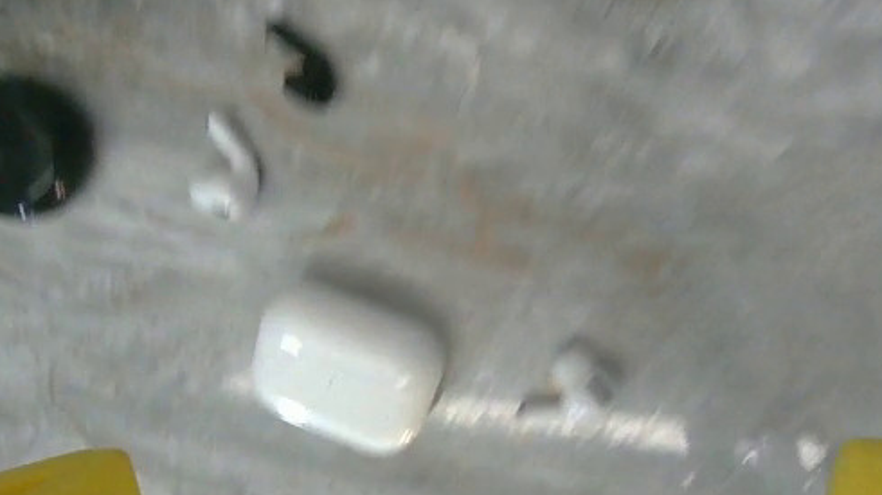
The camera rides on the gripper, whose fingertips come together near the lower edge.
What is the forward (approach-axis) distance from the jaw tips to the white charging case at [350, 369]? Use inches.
4.2in in the pointing direction.

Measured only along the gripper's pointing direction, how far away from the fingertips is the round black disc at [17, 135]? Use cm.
Roughly 14.5cm.

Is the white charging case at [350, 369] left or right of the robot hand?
Left!

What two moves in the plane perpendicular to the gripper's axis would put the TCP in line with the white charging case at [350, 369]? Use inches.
It's 1.6in to the left and 2.6in down in the gripper's frame.

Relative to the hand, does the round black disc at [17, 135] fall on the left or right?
For the round black disc at [17, 135], it's left.

